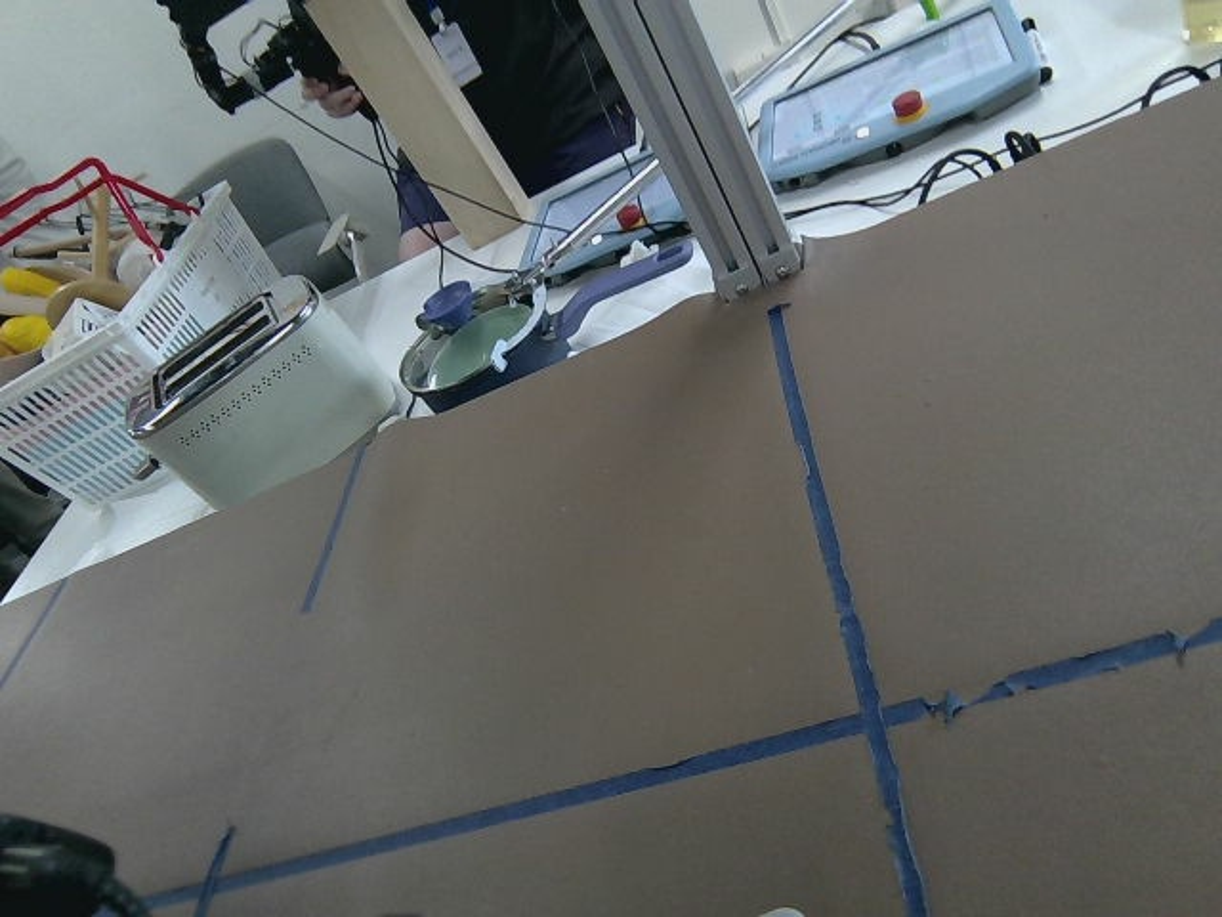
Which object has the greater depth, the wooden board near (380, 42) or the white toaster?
The wooden board, I'd say.
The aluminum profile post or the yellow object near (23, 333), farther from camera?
It would be the yellow object.
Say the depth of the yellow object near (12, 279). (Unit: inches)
Around 46.2 in.
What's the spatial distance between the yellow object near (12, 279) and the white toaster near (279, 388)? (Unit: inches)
roughly 20.8 in
